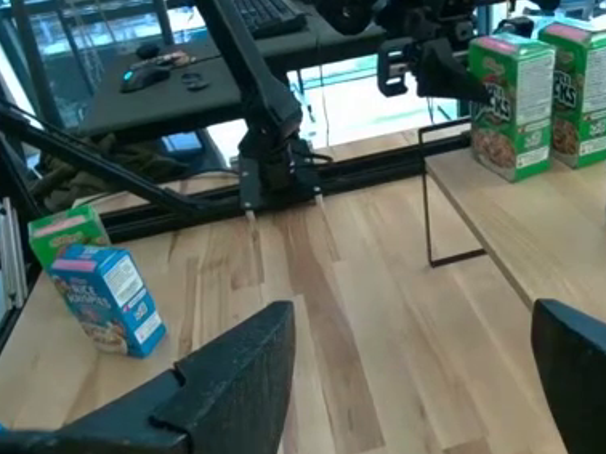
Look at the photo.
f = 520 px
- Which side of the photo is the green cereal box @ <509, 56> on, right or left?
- Right.
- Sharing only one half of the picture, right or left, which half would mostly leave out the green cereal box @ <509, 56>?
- Left.
